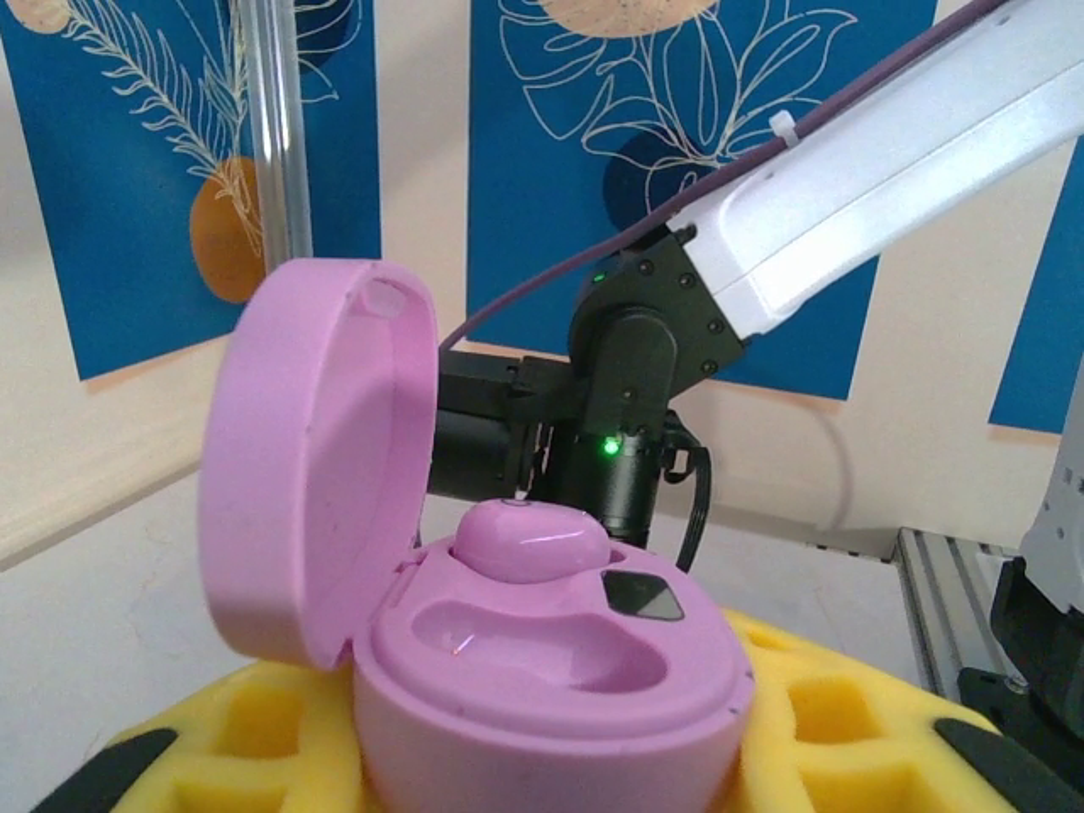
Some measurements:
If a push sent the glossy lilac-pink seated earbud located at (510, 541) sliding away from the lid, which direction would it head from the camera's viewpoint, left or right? Right
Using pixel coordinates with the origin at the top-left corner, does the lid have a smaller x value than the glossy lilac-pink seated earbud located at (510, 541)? Yes
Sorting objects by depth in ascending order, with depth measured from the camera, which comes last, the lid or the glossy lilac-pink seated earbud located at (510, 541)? The glossy lilac-pink seated earbud
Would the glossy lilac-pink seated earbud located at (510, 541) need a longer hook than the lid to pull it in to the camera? Yes
